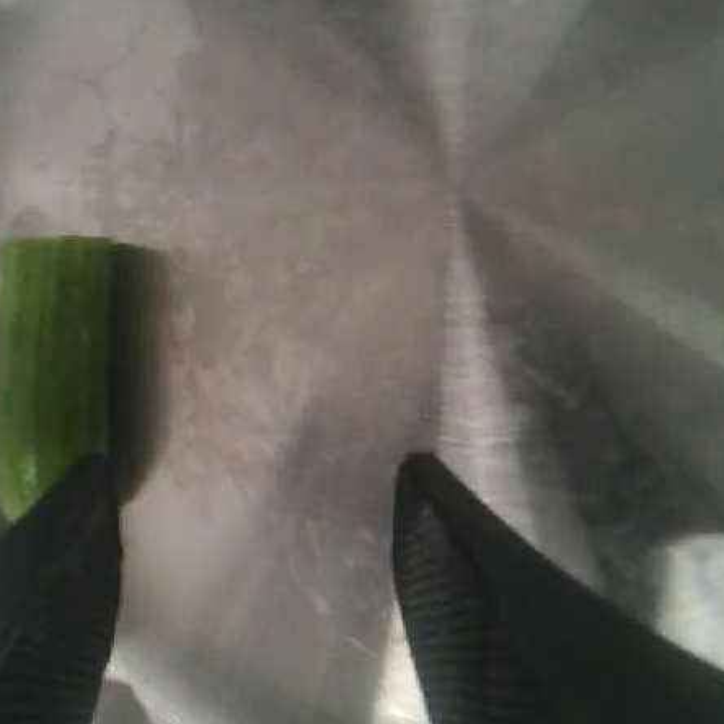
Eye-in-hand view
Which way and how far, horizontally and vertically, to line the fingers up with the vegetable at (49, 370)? Needs 41 mm to the left and 1 mm up to point at the vegetable at (49, 370).
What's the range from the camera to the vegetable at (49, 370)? Maybe 162 mm.
